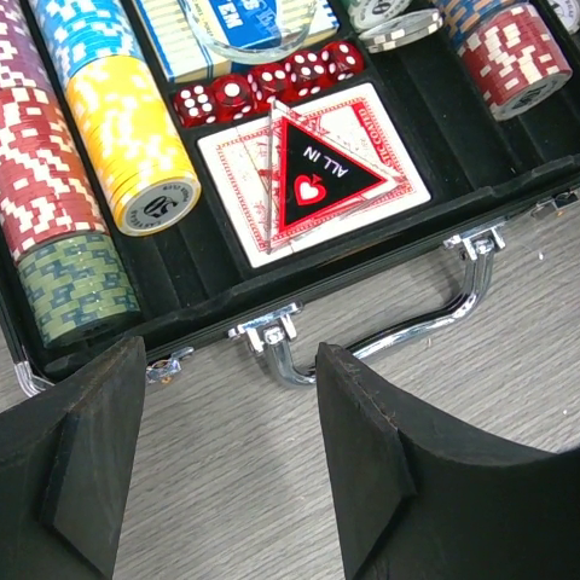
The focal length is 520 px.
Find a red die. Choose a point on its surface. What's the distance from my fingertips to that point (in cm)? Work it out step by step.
Where the fingertips would meet: at (226, 355), depth ≈ 14.9 cm
Red die: at (342, 59), depth ≈ 25.2 cm
Forward = object depth - fingertip depth = 25.2 - 14.9 = 10.3 cm
Right of the fingertips ≈ 5.4 cm
Down from the fingertips ≈ -13.0 cm
Straight-line distance = √(forward² + right² + down²) = √(10.3² + 5.4² + (-13.0)²) = 17.4 cm
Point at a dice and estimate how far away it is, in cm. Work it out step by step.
Pixel: (232, 96)
Opposite edges: (225, 75), (239, 117)
Size in pixels = √((239 - 225)² + (117 - 75)²) = 44 px
Actual size ≈ 2.0 cm
Distance from the camera = focal length × actual size / size in pixels = 520 × 2.0 / 44 = 23.6 cm
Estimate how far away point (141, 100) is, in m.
0.217
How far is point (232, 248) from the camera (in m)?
0.225
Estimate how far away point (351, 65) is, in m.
0.252
